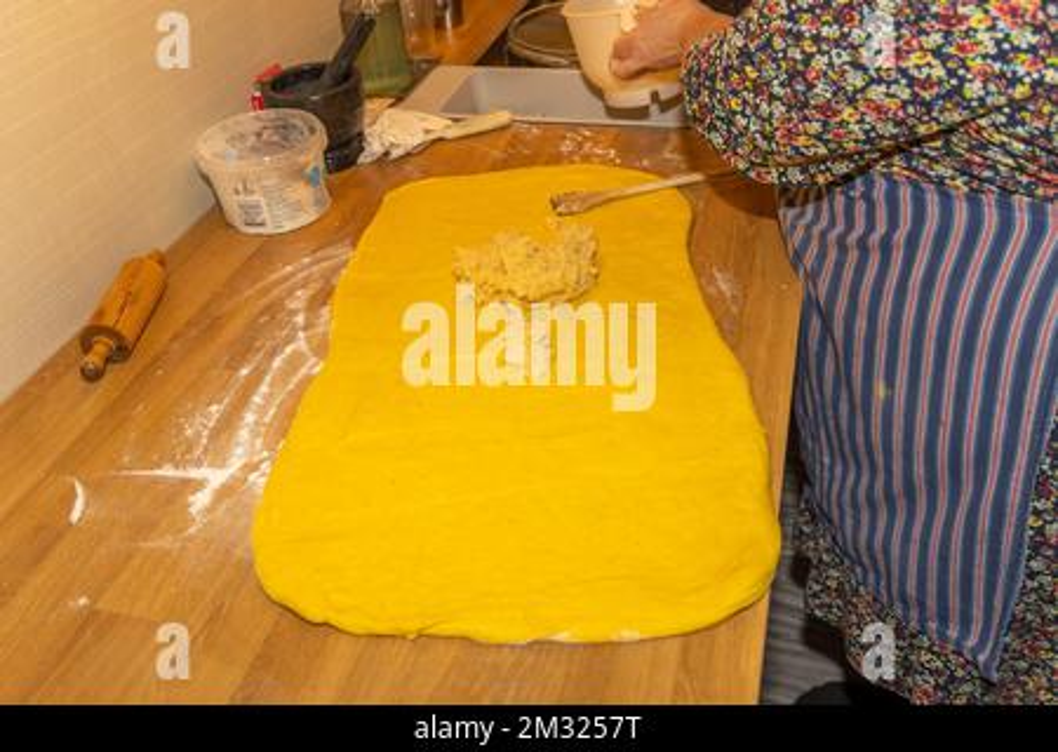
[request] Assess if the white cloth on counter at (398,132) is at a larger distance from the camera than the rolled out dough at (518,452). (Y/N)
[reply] Y
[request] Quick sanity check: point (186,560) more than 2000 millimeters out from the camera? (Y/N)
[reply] N
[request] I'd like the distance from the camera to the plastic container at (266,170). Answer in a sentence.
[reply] In camera coordinates, the plastic container at (266,170) has a depth of 163.2 centimeters.
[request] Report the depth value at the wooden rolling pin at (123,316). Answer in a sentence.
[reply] The camera sees the wooden rolling pin at (123,316) at a depth of 149.3 centimeters.
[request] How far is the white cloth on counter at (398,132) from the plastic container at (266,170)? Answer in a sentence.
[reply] The direct distance between the white cloth on counter at (398,132) and the plastic container at (266,170) works out to 24.9 centimeters.
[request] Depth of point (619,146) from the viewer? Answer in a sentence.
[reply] Point (619,146) is at a depth of 180.9 centimeters.
